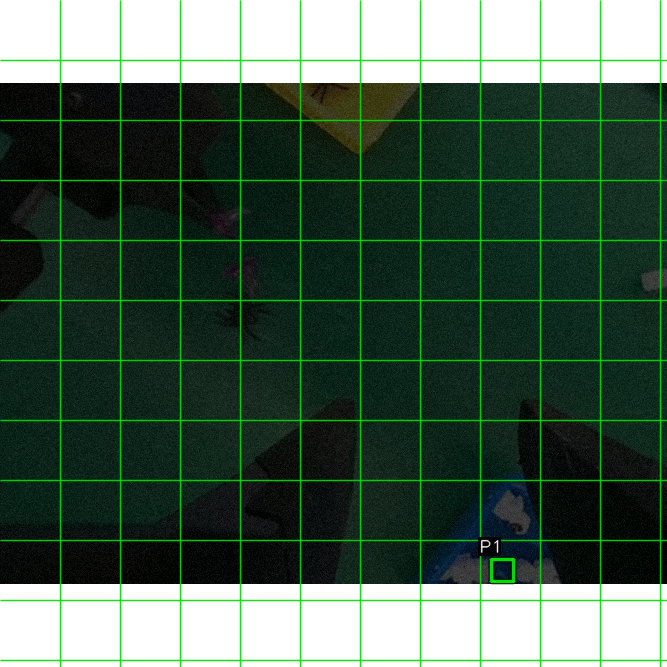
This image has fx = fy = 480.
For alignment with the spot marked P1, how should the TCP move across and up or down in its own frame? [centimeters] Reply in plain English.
The gripper is lined up with the spot marked P1 once it moves 5.1 cm right and 18.1 cm down.

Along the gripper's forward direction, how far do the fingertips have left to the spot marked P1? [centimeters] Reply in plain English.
Along the gripper's pointing direction, the spot marked P1 lies ahead of the fingertips by 13.5 cm.

